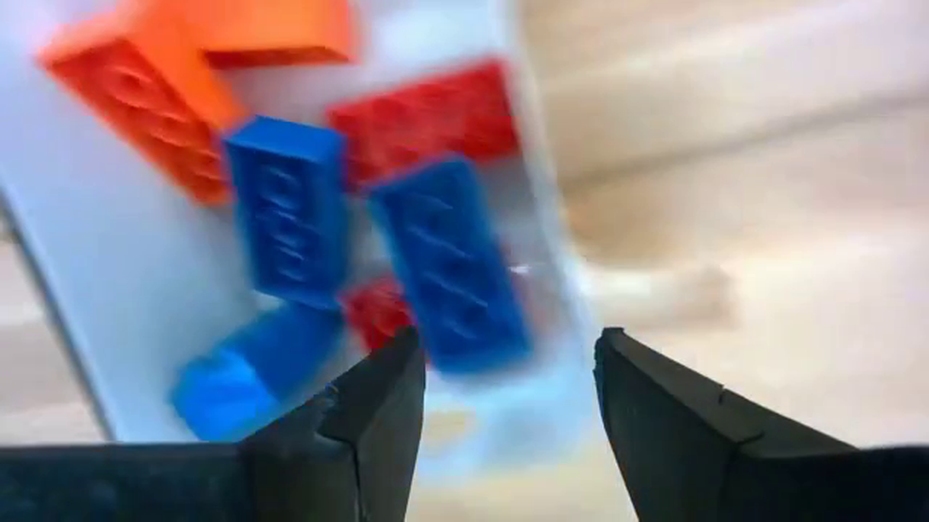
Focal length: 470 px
Seen from the wrist camera, the blue block seen at x=282, y=152 is offset from the fingertips by 2.7 inches to the left.
The TCP must translate sideways to align with the orange block seen at x=124, y=57, by 4.3 inches to the left.
Measured along the approach axis, the fingertips are short of the blue block seen at x=282, y=152 by 2.0 inches.
The forward offset of the orange block seen at x=124, y=57 from the gripper's fingertips along the approach axis is 1.9 inches.
Pointing the TCP at the orange block seen at x=124, y=57 means moving it in the image up.
